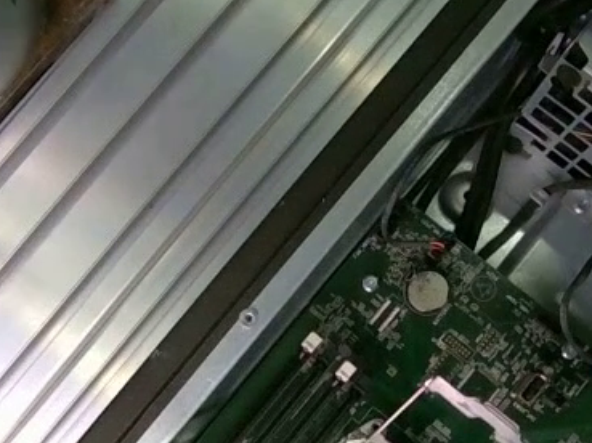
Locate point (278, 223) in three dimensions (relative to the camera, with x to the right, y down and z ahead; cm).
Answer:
(-0.4, 0.1, 16.7)

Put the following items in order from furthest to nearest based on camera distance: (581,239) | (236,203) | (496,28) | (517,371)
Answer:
(236,203) → (581,239) → (517,371) → (496,28)

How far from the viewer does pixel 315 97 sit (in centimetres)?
36.3

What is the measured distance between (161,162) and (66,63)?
8.0 centimetres

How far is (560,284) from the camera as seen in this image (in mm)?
317

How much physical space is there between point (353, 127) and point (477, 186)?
171mm

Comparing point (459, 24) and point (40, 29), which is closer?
point (459, 24)

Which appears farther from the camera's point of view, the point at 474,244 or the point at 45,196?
the point at 45,196

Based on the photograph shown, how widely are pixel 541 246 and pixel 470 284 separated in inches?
1.85

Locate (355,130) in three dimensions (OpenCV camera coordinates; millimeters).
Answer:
(16, -24, 170)

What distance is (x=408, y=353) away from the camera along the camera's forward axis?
30.2 cm

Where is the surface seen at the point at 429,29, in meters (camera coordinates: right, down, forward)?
(0.036, -0.051, 0.174)

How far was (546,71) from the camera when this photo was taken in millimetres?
262

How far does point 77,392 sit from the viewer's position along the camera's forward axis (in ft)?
1.13

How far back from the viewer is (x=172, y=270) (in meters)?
0.35

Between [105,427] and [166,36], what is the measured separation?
0.27 metres

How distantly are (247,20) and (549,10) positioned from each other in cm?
17.8

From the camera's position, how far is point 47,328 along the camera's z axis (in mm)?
351

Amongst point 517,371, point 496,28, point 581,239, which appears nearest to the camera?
point 496,28

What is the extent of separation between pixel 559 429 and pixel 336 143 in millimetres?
204

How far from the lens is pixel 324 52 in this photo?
0.36 metres

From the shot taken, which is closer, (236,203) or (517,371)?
(517,371)

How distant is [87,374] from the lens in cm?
34.5
